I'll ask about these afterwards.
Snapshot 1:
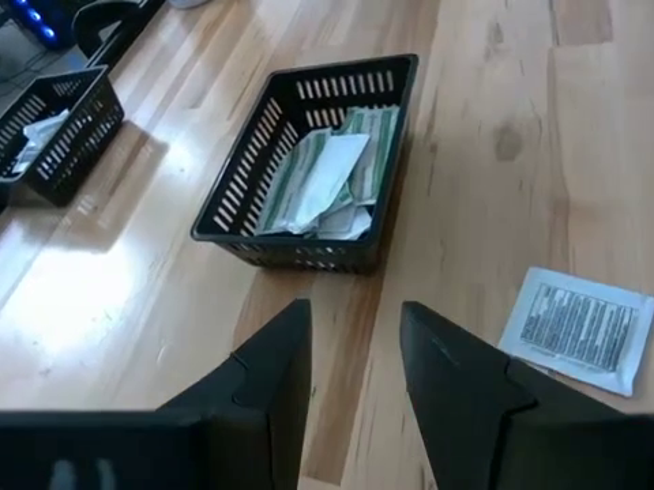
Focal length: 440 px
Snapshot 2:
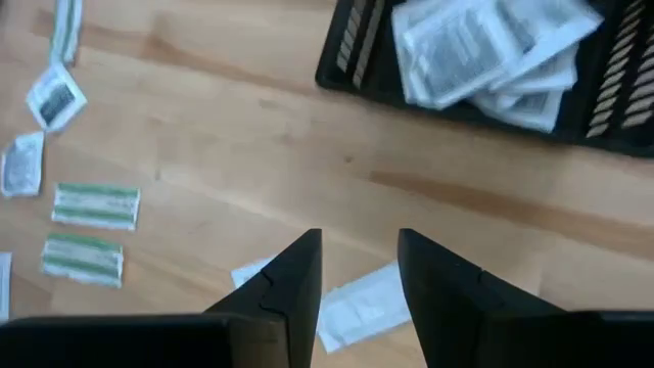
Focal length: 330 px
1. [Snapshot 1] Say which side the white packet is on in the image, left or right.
right
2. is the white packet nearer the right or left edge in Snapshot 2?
left
